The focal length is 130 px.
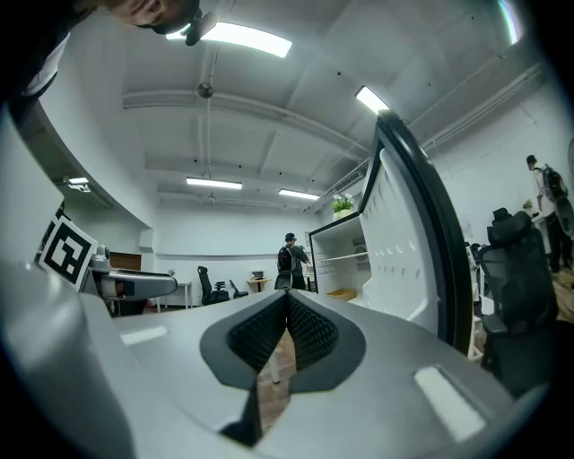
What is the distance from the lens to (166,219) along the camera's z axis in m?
3.110

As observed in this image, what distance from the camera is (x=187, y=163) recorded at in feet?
8.844

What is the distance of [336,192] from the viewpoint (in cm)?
382.9

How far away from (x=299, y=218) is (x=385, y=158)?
191.03 inches

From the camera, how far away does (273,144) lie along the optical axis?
8.547 ft

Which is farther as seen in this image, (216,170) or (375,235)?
(216,170)

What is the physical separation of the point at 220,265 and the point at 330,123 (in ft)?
14.271

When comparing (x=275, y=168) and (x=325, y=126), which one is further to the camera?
(x=275, y=168)

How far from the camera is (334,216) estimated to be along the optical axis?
78.2 centimetres

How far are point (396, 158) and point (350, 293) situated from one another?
2.474 ft

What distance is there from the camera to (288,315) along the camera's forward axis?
0.098m

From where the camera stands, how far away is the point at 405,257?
193mm

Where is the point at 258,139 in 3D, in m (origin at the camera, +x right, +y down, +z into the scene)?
(-0.599, -1.801, 2.488)

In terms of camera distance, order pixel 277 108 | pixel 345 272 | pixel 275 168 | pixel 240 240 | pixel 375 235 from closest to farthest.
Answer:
pixel 375 235 < pixel 345 272 < pixel 277 108 < pixel 275 168 < pixel 240 240

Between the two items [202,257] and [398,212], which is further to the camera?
[202,257]

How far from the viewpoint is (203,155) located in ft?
8.306

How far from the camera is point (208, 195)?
364.0 centimetres

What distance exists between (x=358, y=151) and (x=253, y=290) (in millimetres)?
4637

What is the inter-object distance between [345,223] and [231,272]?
12.074ft

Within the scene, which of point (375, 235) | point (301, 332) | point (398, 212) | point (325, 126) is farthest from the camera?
point (325, 126)

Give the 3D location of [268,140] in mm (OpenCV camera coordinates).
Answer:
(-401, -1809, 2548)

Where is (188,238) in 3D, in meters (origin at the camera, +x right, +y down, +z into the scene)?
(-2.754, 0.324, 3.277)

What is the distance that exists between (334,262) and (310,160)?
3079mm
